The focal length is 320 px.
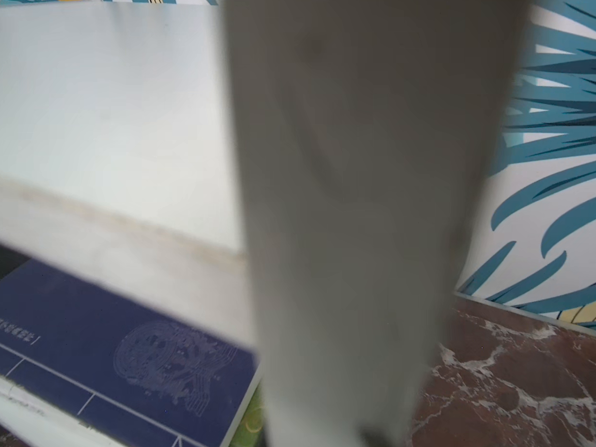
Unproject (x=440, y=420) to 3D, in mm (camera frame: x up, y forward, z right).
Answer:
(-190, 348, 150)

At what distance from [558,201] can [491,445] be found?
0.264 meters

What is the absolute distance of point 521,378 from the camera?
1.226 ft

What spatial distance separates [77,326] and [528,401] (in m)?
0.428

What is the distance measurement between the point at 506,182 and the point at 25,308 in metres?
0.468

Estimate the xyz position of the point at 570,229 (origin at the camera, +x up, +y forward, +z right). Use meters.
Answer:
(-0.006, 0.383, 0.339)

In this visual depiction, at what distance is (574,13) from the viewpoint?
279 millimetres

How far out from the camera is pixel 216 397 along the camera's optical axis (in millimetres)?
167

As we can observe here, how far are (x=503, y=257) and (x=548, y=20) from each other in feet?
0.909

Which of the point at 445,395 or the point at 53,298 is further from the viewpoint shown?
the point at 445,395

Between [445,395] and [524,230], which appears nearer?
[445,395]

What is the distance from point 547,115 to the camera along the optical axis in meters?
0.331

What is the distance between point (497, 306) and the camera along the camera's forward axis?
456mm

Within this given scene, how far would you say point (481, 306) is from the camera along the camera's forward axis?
1.478 feet

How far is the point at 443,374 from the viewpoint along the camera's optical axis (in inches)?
15.08

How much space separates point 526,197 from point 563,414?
222 millimetres

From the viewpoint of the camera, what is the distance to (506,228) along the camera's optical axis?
415mm

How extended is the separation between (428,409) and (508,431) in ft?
0.258

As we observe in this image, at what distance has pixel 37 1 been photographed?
53.6cm

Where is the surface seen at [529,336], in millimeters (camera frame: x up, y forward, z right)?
(-135, 413, 299)

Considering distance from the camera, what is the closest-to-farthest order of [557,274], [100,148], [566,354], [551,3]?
1. [100,148]
2. [551,3]
3. [566,354]
4. [557,274]

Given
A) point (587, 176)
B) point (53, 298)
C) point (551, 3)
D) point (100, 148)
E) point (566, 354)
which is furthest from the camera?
point (566, 354)

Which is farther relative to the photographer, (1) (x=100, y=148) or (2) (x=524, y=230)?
(2) (x=524, y=230)
